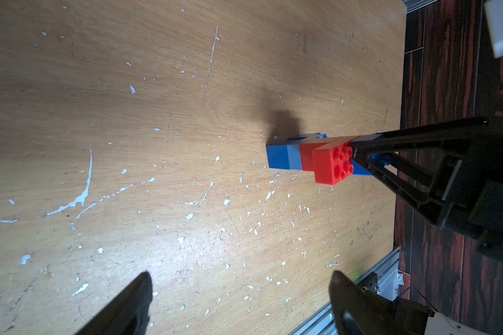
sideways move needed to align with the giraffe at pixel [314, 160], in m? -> right 0.081 meters
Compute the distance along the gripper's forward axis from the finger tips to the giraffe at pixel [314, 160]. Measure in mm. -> approx. 125 millimeters
